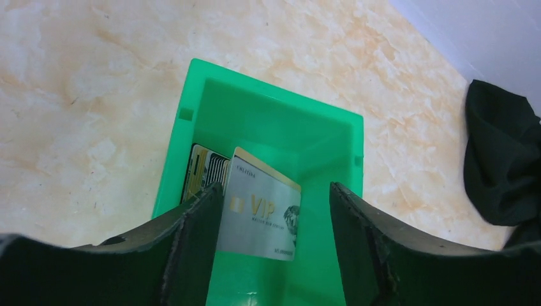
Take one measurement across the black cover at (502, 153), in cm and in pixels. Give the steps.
Real span ≈ 18.5 cm
Edge pixels: (502, 89), (502, 225)
Span in pixels = 225 - 89 = 136 px
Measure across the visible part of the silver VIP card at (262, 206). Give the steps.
Real span ≈ 5.7 cm
Edge pixels: (255, 255), (268, 166)
Span in pixels = √((268 - 255)² + (255 - 166)²) = 90 px
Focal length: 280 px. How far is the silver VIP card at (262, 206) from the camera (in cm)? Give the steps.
Depth = focal length · real span / span in pixels = 280 · 5.7 / 90 = 17.7 cm
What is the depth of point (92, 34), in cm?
20.9
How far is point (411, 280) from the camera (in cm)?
6.1
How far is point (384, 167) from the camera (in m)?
0.299
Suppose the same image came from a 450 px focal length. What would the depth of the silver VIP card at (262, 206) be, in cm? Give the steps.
Depth = focal length · real span / span in pixels = 450 · 5.7 / 90 = 28.5 cm
